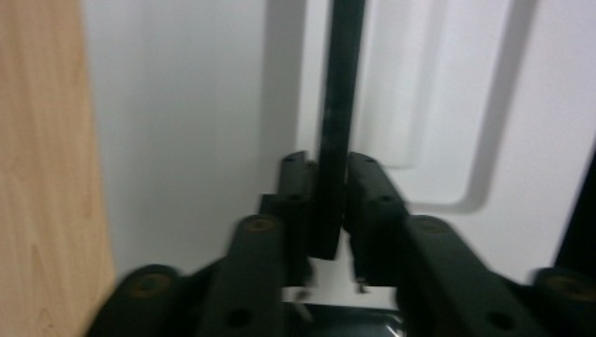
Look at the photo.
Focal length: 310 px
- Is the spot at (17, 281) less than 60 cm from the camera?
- Yes
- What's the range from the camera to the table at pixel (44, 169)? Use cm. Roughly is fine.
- 26 cm
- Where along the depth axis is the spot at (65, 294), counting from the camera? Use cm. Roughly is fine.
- 30 cm
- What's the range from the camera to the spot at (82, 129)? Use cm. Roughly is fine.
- 25 cm
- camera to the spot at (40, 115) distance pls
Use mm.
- 250 mm
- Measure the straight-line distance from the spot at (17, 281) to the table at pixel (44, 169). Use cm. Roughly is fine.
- 13 cm
